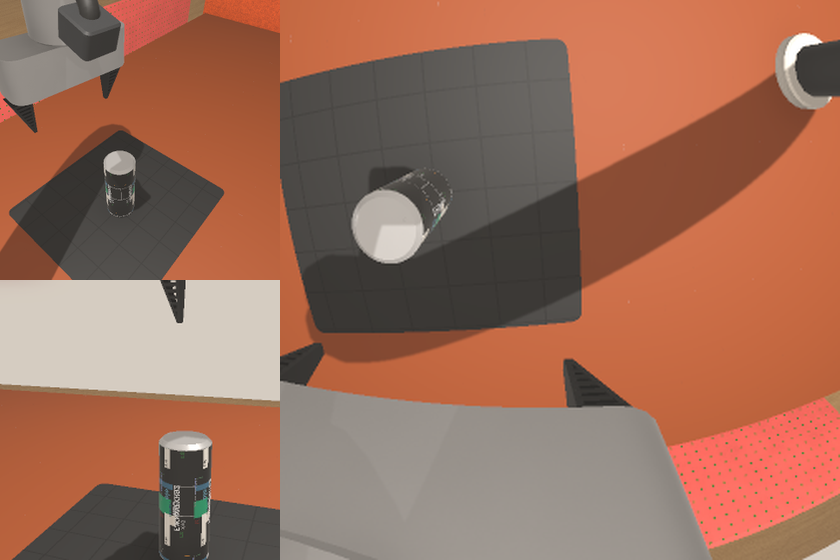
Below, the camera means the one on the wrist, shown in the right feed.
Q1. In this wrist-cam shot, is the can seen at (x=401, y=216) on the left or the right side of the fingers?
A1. Left

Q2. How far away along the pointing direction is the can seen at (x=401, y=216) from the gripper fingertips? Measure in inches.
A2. ~4.4 in

